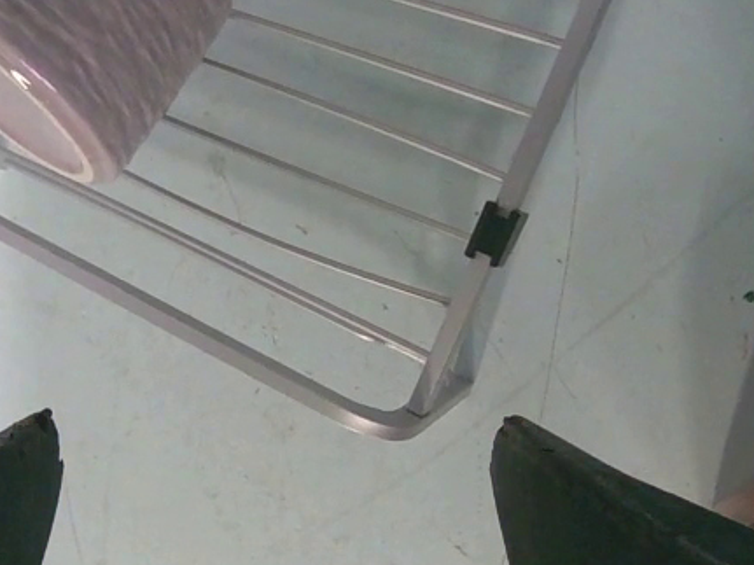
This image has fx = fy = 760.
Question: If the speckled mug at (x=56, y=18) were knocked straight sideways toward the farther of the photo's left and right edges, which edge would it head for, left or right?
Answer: right

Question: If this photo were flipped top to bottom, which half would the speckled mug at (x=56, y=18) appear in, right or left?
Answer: left

